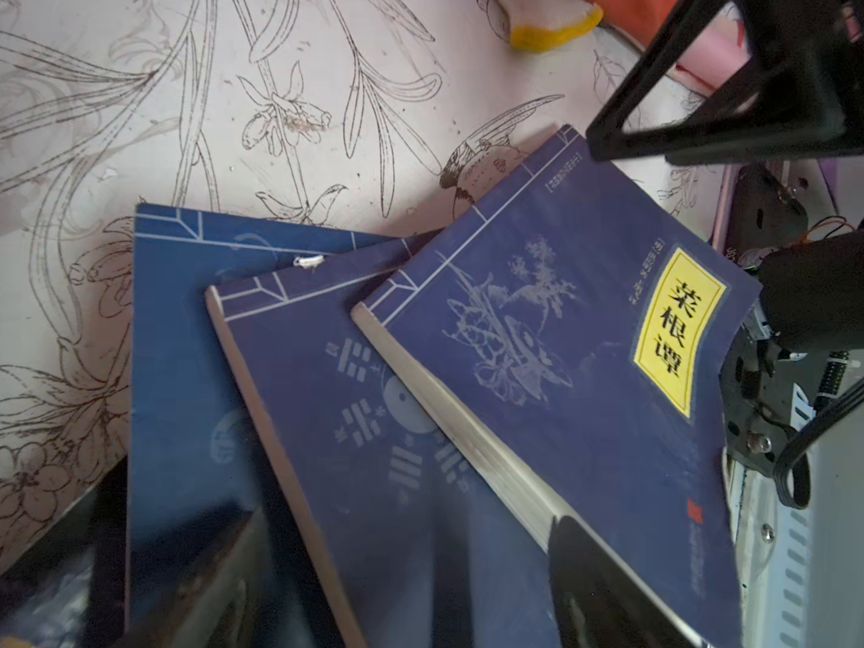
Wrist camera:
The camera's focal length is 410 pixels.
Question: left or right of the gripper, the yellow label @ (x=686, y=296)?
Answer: right

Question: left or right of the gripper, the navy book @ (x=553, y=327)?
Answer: right

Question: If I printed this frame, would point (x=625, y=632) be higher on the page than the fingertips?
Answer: no

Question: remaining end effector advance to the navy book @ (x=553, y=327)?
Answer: roughly 0.070 m

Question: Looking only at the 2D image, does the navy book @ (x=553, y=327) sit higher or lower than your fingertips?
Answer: higher

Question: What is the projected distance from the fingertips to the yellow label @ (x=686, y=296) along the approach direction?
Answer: roughly 0.119 m

